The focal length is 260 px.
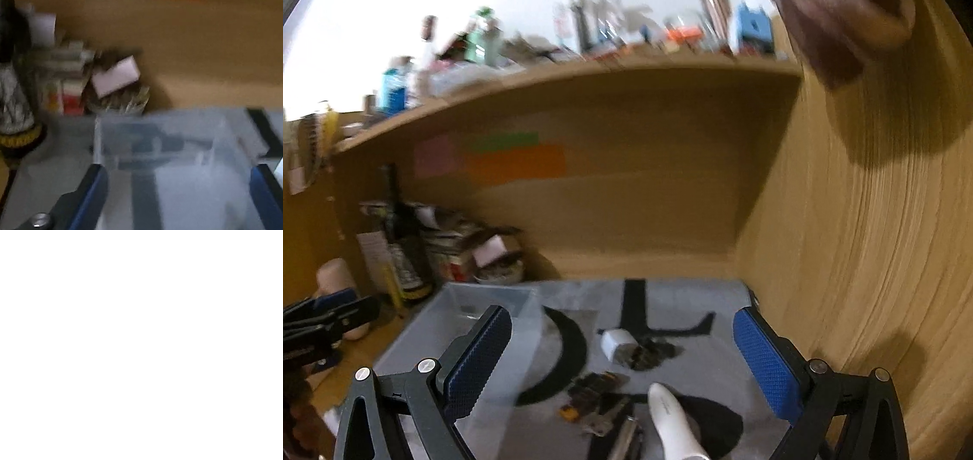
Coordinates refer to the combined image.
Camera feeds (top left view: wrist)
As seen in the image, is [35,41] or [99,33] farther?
[99,33]

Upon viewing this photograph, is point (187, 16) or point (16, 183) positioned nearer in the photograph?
point (16, 183)

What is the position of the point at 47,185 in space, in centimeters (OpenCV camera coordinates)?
(-12.1, 9.0, 30.9)

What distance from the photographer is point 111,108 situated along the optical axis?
15.96 inches

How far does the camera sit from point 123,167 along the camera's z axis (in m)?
0.345

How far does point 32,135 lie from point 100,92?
0.438 feet

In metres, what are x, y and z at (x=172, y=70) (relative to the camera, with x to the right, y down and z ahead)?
(0.059, -0.085, 0.486)

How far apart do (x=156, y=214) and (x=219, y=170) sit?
0.108 metres

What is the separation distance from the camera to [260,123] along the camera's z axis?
0.455 meters

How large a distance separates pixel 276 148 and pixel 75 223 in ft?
1.335

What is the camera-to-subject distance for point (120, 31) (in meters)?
0.443

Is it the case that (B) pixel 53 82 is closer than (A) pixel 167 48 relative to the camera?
Yes

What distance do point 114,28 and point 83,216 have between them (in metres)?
0.402

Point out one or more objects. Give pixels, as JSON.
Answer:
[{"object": "clear bin", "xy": [179, 209]}]

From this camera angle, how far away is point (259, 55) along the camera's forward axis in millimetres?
477

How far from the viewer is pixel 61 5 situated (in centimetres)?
41.0

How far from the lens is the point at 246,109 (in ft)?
1.619

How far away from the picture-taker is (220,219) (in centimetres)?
27.9
